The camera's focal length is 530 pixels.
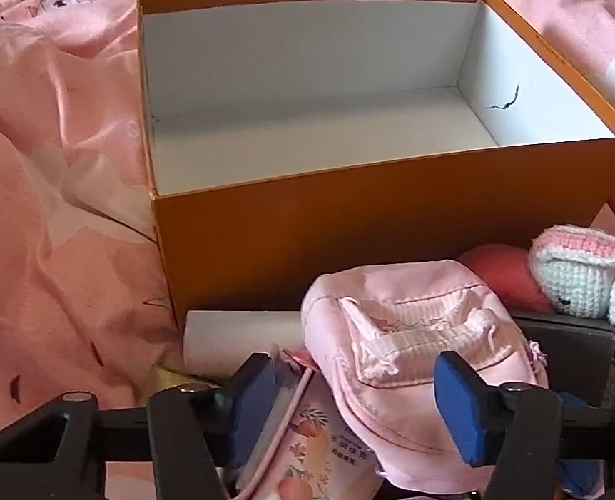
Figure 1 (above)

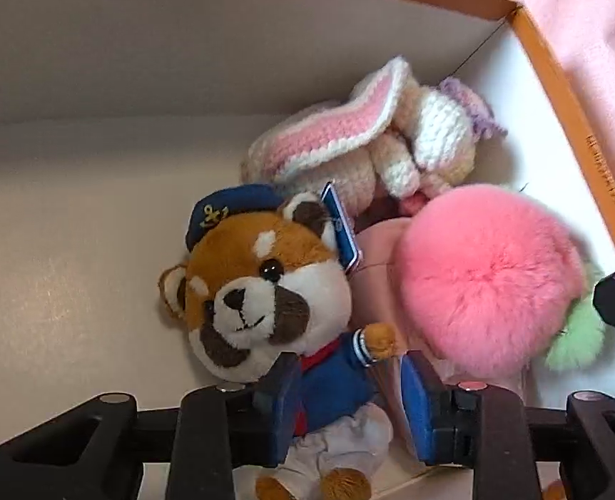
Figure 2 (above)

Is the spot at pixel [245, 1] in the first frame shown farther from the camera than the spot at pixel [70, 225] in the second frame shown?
yes
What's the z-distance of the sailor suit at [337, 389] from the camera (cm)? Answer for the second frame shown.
approximately 19.6cm
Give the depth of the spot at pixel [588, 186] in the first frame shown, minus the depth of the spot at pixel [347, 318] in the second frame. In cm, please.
10.6cm
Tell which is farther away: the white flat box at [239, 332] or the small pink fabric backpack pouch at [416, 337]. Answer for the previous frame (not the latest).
the white flat box
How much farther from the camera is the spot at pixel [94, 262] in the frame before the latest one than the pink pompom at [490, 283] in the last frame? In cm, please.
12.0cm
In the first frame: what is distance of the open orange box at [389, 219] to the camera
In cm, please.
approximately 27.6cm
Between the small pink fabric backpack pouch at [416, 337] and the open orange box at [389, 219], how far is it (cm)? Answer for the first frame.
approximately 8.8cm
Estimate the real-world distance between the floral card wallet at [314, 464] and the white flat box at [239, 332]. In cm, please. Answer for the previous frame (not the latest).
approximately 8.2cm
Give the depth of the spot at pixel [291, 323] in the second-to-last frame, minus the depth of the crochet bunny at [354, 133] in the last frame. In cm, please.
5.5cm
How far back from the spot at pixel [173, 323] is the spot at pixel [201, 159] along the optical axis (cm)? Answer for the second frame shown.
approximately 3.5cm
